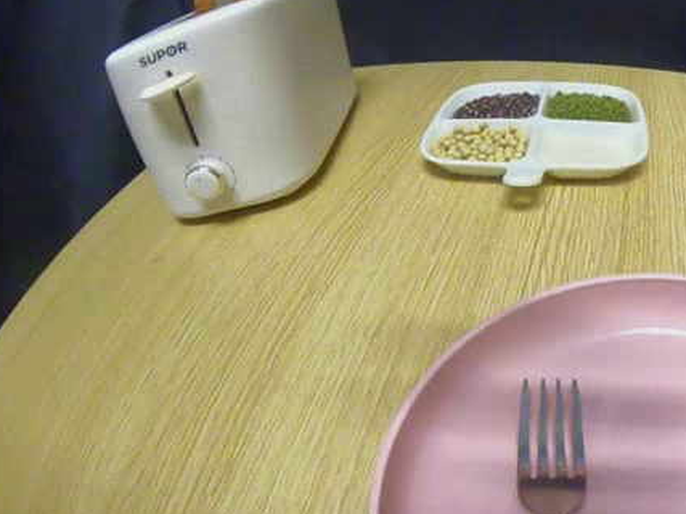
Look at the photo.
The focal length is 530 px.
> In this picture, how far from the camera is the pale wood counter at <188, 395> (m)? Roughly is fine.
~0.26 m
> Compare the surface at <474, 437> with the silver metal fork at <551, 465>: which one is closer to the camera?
The silver metal fork at <551, 465>
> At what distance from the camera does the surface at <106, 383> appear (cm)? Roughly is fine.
~29 cm
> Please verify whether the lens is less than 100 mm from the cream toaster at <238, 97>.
No
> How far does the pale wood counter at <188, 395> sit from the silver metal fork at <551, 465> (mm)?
~182 mm
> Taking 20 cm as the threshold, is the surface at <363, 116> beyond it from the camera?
Yes
